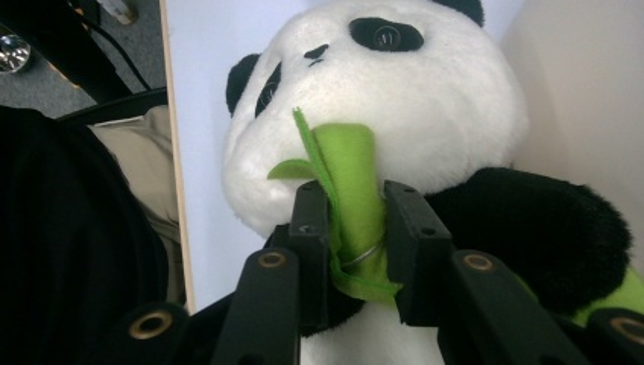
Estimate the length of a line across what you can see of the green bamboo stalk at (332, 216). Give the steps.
Real size ≈ 4.7 cm
Endpoints: (316, 126), (346, 294)
Size in the image = sqrt((346 - 316)^2 + (294 - 126)^2) = 171 px
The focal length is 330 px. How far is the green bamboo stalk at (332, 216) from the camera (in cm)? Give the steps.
Depth = focal length * real size / size in the image = 330 * 4.7 / 171 = 9.1 cm
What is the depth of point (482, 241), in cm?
9.2
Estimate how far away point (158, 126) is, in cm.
33.6
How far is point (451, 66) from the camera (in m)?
0.112
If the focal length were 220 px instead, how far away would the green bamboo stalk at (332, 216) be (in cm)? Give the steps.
Depth = focal length * real size / size in the image = 220 * 4.7 / 171 = 6.0 cm
